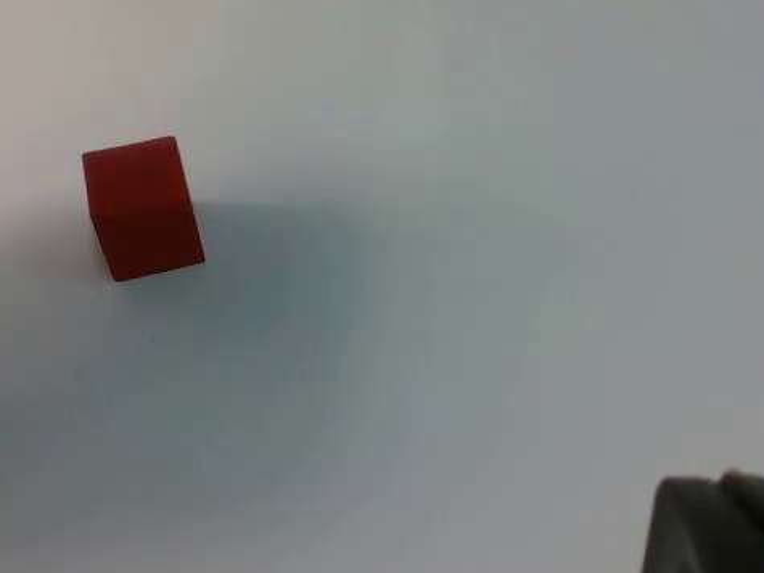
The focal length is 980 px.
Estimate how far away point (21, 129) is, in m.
0.600
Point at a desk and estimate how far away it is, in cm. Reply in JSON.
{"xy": [509, 190], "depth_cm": 54.2}
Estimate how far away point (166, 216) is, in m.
0.486
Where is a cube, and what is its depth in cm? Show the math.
Pixel: (142, 206)
Opposite edges: (125, 146), (156, 272)
Span in pixels = sqrt((156 - 125)^2 + (272 - 146)^2) = 130 px
Physical span: about 6.7 cm
Distance from the camera = focal length * physical span / span in pixels = 980 * 6.7 / 130 = 50.5 cm
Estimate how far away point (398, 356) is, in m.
0.467
